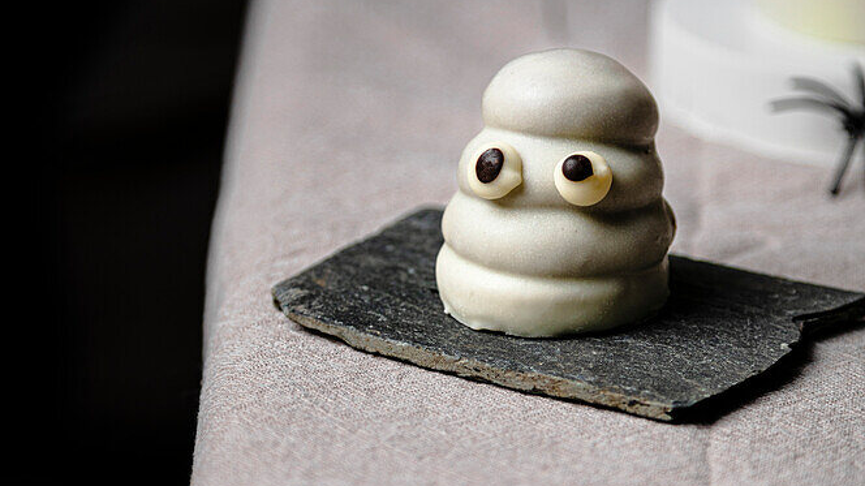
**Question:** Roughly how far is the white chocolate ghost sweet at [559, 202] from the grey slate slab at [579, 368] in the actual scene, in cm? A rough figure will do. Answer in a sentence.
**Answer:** The distance from the white chocolate ghost sweet at [559, 202] to the grey slate slab at [579, 368] is 3 cm.

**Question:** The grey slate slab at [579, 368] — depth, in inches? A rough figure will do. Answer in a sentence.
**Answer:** The camera is separated from the grey slate slab at [579, 368] by 16 in.

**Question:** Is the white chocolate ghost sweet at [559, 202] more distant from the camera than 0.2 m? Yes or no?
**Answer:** yes

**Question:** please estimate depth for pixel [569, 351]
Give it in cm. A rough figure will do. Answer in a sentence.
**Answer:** Pixel [569, 351] sits 43 cm from the camera.

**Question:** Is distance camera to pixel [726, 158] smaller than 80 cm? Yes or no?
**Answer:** yes

